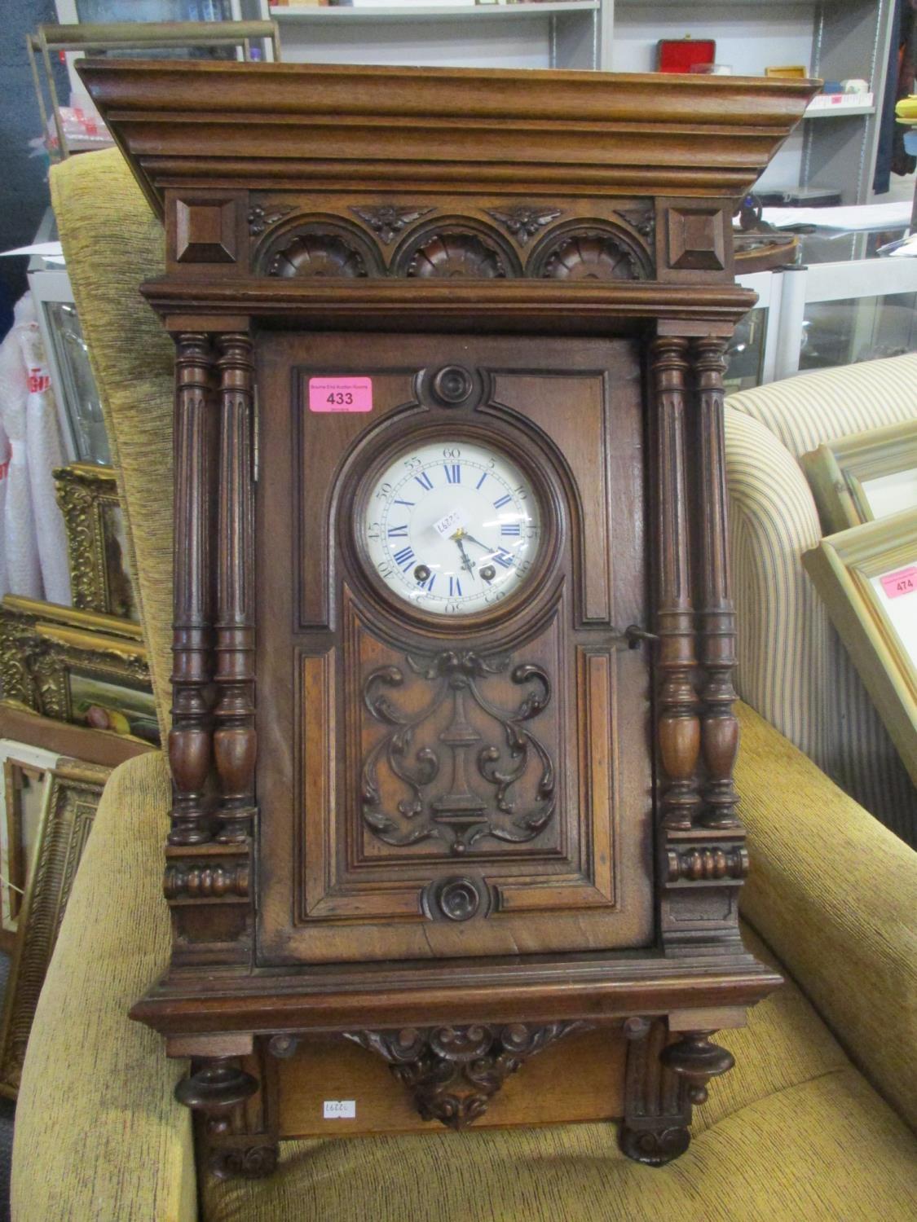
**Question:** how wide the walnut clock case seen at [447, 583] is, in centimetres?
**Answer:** Around 41.4cm across.

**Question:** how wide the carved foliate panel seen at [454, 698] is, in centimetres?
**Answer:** Around 28.8cm across.

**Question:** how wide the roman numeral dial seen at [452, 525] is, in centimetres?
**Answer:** Around 13.8cm across.

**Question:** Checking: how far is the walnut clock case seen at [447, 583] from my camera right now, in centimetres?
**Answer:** The depth is 103.8cm.

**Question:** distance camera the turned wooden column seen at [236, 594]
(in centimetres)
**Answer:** Approximately 99.8cm.

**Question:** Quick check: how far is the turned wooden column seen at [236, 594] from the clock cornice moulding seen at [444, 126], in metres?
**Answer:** Roughly 0.374m.

